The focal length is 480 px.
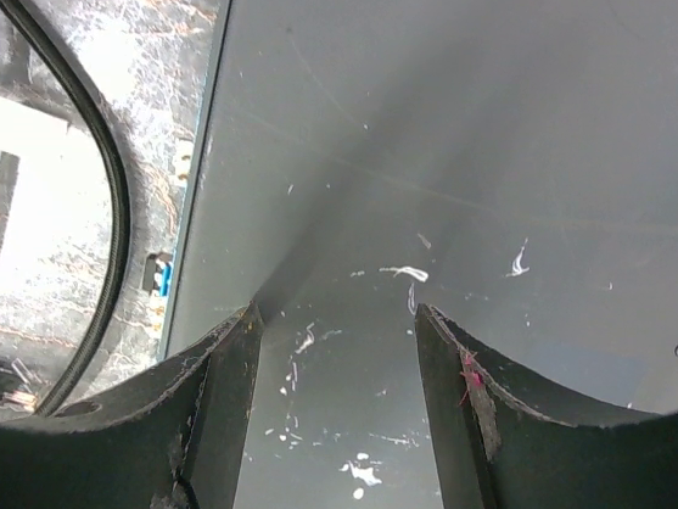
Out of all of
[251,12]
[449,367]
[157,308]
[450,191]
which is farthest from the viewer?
[157,308]

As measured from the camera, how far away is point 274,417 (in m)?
0.168

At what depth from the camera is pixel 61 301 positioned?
18.9 cm

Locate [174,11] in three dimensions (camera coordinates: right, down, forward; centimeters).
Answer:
(-5.6, -8.4, 16.2)

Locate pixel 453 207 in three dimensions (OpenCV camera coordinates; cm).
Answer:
(3.6, -1.5, 15.1)

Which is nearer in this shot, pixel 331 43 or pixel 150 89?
pixel 331 43

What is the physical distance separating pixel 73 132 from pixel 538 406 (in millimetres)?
173

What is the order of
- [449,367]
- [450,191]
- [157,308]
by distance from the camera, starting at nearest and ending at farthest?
[449,367], [450,191], [157,308]

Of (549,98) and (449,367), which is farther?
(549,98)

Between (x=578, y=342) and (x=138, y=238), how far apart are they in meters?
0.171

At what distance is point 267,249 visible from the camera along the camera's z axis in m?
0.148

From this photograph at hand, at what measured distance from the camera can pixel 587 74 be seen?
14.2 centimetres

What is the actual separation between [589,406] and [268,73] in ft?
0.366

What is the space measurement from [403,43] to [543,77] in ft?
0.145

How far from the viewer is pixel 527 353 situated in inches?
6.78

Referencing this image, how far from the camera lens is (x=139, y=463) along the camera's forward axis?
0.207 feet

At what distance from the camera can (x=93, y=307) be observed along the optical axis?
0.192 meters

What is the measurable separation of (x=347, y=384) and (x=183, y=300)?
0.206 feet

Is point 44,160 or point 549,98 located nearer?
point 549,98

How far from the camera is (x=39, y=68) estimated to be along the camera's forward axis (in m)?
0.163

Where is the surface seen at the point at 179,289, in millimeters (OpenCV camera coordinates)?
(-50, 11, 149)

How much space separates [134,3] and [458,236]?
0.134 m

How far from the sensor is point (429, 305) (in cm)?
16.1
